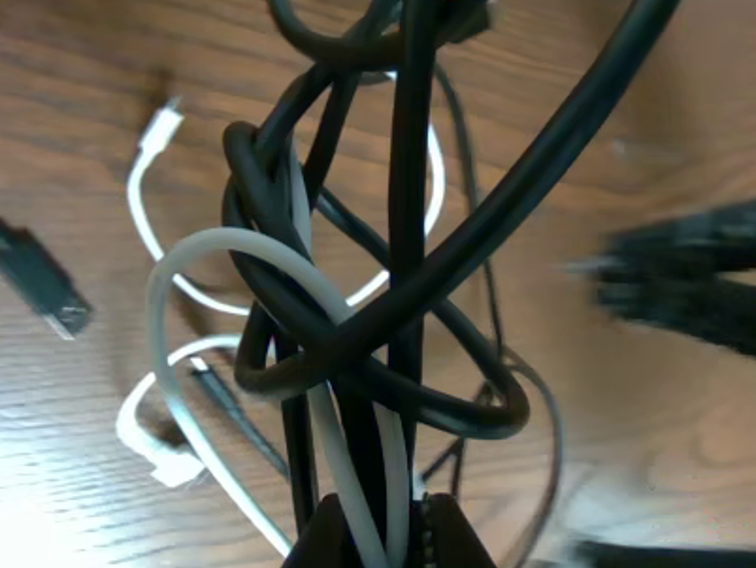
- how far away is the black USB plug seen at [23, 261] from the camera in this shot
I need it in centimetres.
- Around 22.6 centimetres.
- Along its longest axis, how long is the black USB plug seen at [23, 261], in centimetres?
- Around 4.3 centimetres.
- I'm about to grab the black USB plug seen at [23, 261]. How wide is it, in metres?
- Around 0.018 metres.
